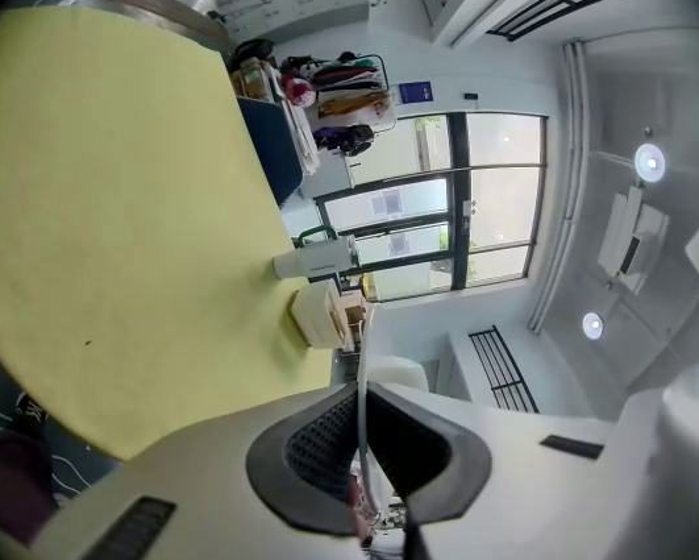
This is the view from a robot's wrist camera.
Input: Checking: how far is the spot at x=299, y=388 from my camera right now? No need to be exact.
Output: ~2 ft
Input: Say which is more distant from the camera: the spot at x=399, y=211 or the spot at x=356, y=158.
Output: The spot at x=399, y=211
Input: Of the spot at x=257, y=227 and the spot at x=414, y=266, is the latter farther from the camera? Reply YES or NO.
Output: YES
